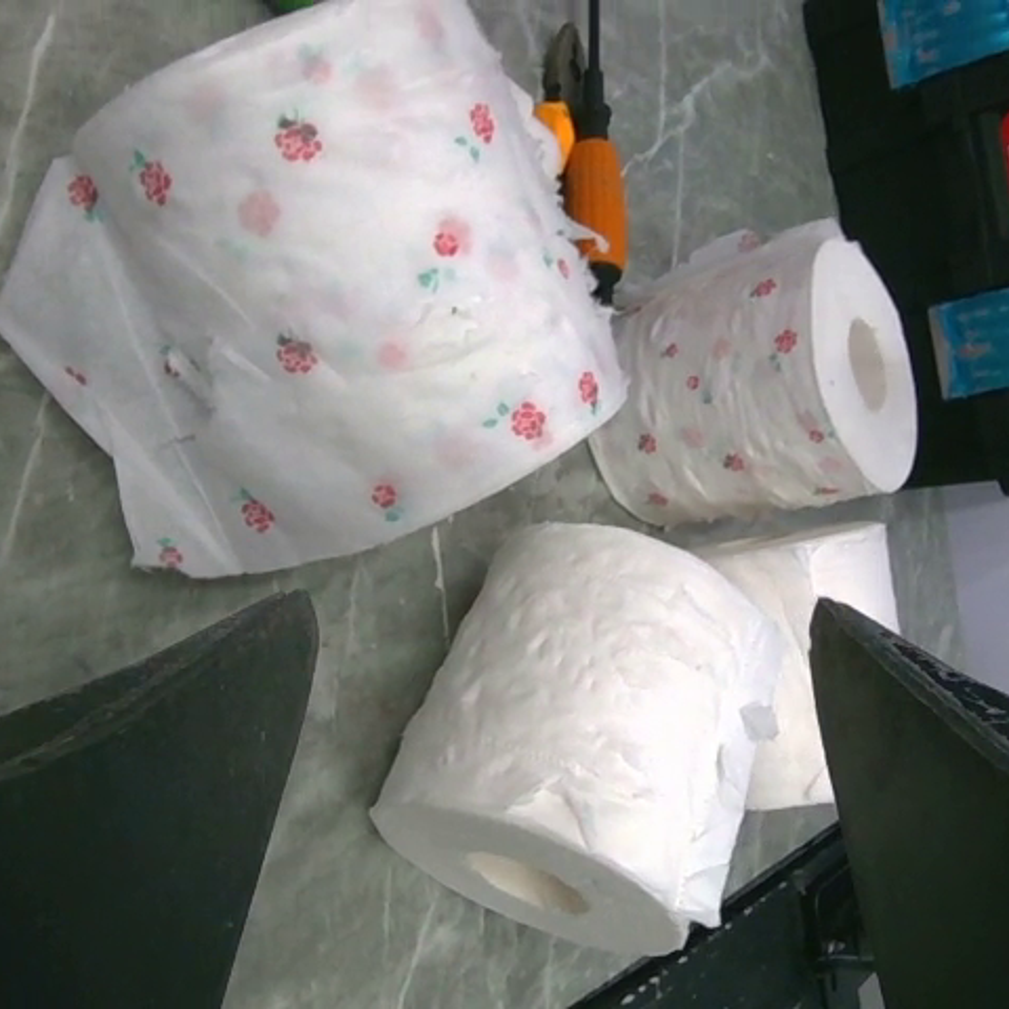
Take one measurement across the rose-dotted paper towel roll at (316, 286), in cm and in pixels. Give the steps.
True size ≈ 13.4 cm
Edges: (65, 407), (547, 177)
Size in the image = √((547 − 65)² + (407 − 177)²) = 534 px
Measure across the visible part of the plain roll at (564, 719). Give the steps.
True size ≈ 10.1 cm
Edges: (442, 667), (745, 797)
Size in the image = √((745 − 442)² + (797 − 667)²) = 330 px
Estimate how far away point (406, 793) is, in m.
0.26
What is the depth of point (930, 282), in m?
0.64
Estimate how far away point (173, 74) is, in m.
0.19
